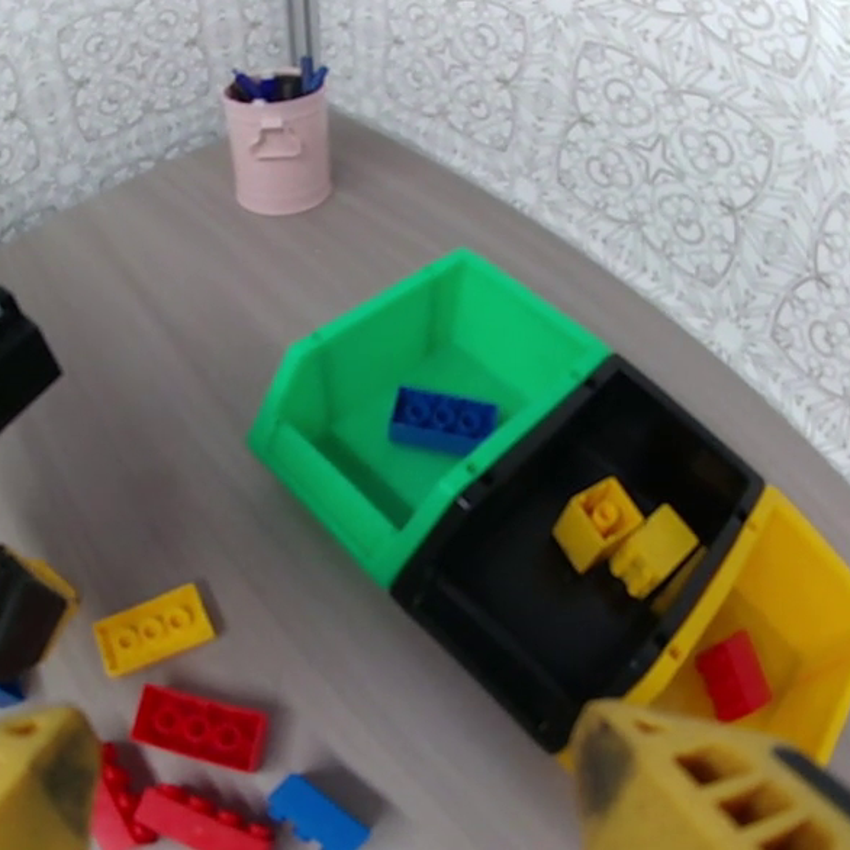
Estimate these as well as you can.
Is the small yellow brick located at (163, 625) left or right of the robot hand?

Left

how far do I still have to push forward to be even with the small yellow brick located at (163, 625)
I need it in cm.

17.5 cm

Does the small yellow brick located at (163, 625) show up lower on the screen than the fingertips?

No

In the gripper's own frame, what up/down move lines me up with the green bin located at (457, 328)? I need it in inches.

Down 1.2 in

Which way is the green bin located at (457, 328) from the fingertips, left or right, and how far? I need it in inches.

Right 3.1 in

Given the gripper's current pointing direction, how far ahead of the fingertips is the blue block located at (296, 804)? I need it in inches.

3.2 in

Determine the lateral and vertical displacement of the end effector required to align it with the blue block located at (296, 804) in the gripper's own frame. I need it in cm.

Left 2.3 cm / down 16.9 cm

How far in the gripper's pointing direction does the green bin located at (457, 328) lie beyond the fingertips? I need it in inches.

13.7 in

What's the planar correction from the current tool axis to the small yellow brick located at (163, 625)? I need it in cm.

Left 10.0 cm / down 14.5 cm

